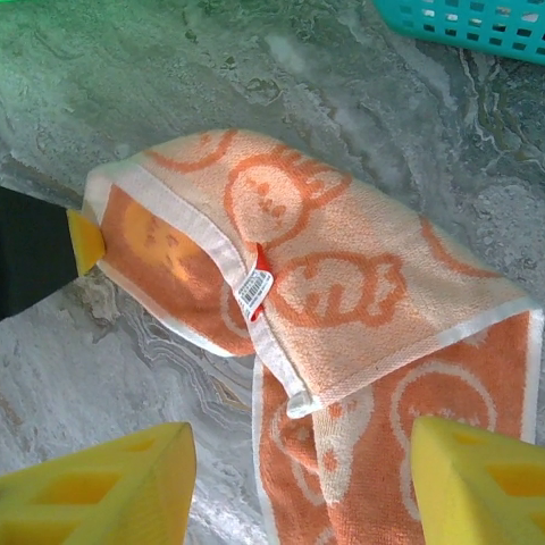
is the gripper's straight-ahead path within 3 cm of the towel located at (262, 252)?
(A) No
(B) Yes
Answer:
B
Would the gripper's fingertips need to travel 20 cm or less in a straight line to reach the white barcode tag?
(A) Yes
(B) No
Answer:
A
